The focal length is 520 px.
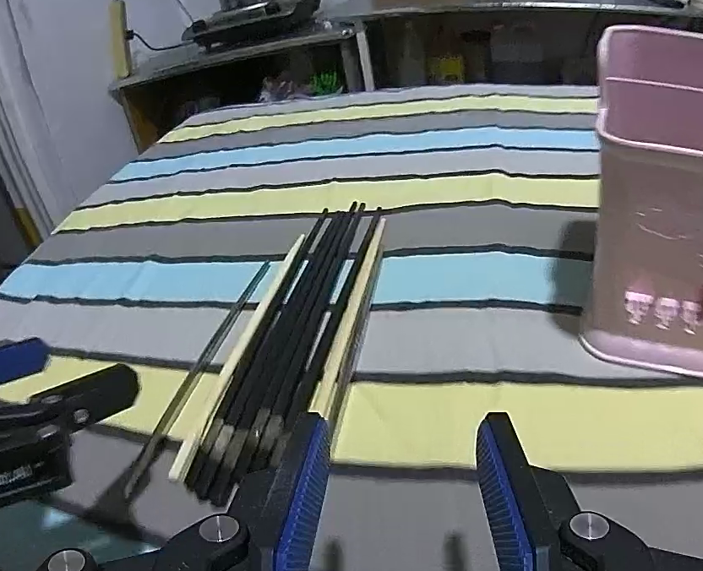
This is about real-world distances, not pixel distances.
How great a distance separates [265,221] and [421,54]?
4.088 feet

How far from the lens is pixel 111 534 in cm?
19.9

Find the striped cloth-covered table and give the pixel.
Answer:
(572, 467)

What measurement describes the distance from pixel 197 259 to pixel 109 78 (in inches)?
49.24

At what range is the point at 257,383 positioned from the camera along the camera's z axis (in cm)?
25.7

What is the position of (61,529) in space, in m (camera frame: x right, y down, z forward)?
(-0.143, 0.115, 0.203)

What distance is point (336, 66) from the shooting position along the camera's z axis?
1264 millimetres

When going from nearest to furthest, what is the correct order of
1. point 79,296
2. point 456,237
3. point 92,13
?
point 456,237 → point 79,296 → point 92,13

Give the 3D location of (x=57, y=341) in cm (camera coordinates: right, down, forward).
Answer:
(-20.8, 3.8, 32.4)

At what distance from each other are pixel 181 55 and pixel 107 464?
141.5 centimetres

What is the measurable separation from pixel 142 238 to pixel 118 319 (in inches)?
4.18

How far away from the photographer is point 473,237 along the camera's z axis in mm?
320

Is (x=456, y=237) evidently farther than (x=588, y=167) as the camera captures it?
No

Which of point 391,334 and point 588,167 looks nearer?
point 391,334

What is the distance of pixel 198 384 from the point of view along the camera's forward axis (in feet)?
0.873

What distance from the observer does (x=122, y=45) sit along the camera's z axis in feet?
4.218

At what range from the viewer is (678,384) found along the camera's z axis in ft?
0.656

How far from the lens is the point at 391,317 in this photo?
0.910 ft
